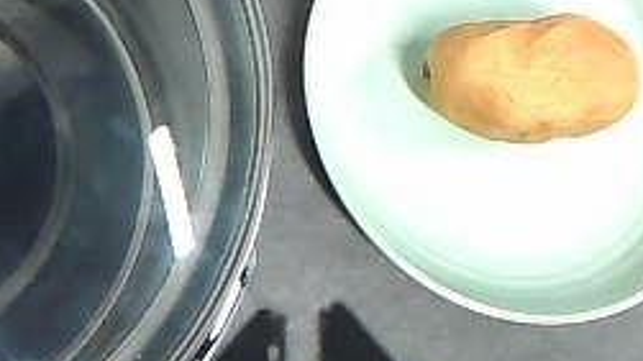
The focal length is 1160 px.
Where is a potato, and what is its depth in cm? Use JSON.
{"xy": [516, 80], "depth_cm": 47.6}
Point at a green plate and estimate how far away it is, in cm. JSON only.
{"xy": [567, 229], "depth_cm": 51.7}
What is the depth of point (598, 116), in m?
0.48
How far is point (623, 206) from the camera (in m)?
0.53
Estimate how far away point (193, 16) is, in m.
0.37
